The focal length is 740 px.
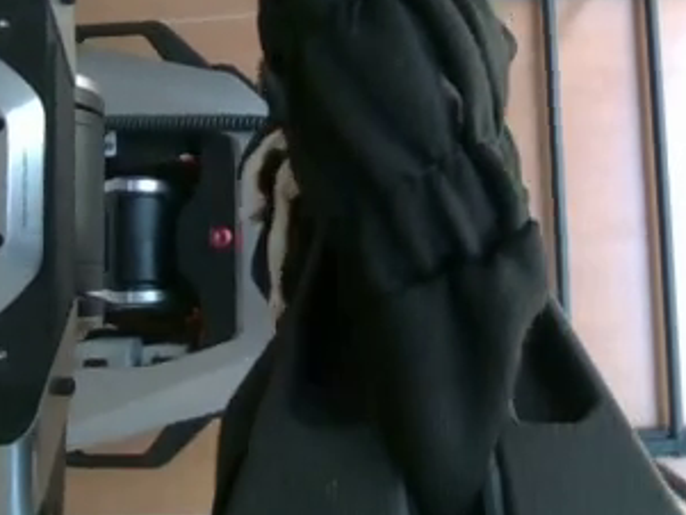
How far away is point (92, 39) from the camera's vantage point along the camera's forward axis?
41.01 inches

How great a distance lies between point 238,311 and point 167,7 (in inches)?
22.58

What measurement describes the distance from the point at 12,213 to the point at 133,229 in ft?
2.040

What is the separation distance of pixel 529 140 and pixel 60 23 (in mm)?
882

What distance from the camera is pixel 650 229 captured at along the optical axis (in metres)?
1.130

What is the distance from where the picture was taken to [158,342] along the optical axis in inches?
41.32

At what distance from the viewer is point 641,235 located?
113.1cm

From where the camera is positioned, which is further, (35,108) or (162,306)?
(162,306)

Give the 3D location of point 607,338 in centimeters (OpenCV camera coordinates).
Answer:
(41.0, 12.5, 113.8)

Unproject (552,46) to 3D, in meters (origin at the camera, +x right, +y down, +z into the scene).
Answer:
(0.332, -0.333, 1.145)

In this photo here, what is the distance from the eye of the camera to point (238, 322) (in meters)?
0.967

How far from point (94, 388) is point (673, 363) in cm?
84.0

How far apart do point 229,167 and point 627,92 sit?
0.635 metres

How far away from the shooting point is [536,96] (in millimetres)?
1155

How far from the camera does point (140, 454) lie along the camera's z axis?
1019mm

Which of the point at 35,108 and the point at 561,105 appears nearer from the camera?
the point at 35,108

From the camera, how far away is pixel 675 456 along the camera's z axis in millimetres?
1125

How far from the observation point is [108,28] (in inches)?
39.79

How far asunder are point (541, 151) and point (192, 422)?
2.186 feet

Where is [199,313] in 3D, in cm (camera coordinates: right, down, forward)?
(-19.3, 7.5, 100.7)
